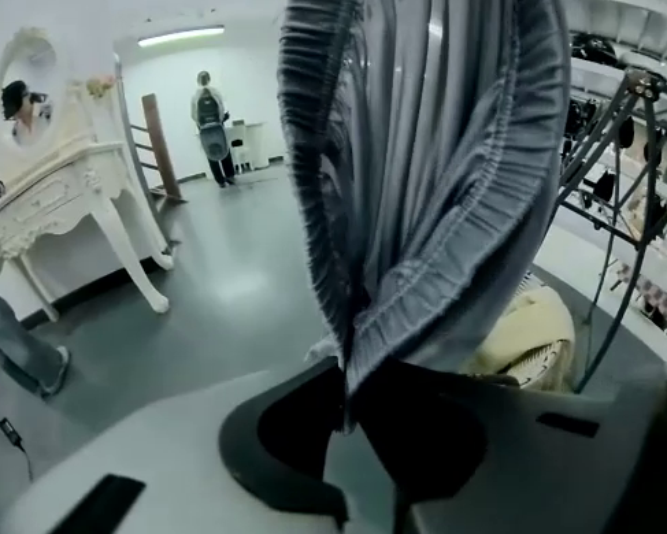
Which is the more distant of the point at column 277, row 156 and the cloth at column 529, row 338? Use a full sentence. Checking the point at column 277, row 156 against the cloth at column 529, row 338, the farther from the camera turns out to be the point at column 277, row 156.
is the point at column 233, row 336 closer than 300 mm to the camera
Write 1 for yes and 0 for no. 0
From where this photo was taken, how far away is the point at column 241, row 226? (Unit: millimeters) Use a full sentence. From the lens, the point at column 241, row 226 is about 1454 mm away.
